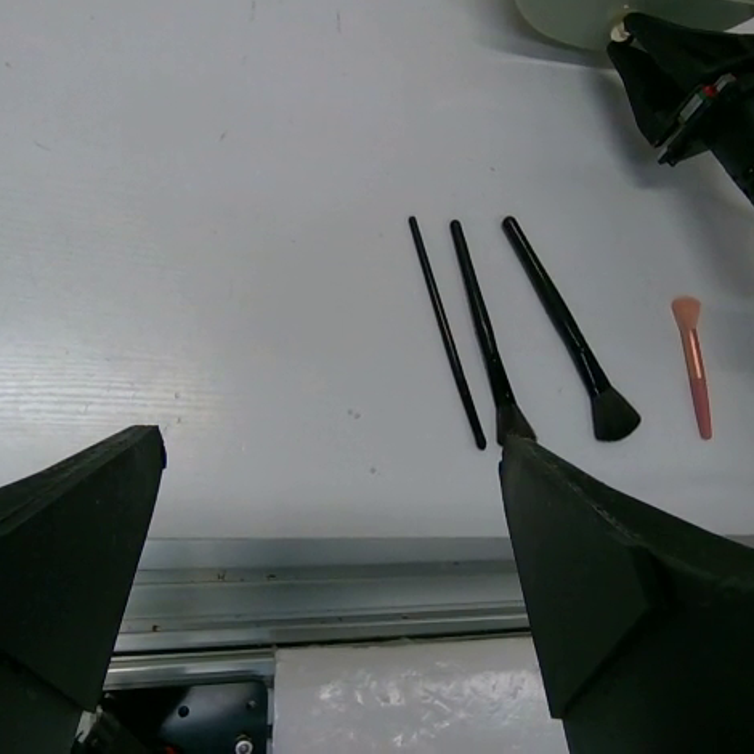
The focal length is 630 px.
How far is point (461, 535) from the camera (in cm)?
44.2
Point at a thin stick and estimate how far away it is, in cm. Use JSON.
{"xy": [414, 231], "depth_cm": 46.0}
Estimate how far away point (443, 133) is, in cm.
47.9
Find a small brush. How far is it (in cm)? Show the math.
Position in the image: (685, 308)
Edges: (685, 297), (698, 429)
Size in the image = √((698 − 685)² + (429 − 297)²) = 133 px
Physical size ≈ 10.9 cm
Depth = focal length × physical size ÷ size in the image = 630 × 10.9 ÷ 133 = 51.6 cm
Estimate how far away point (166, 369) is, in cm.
40.2
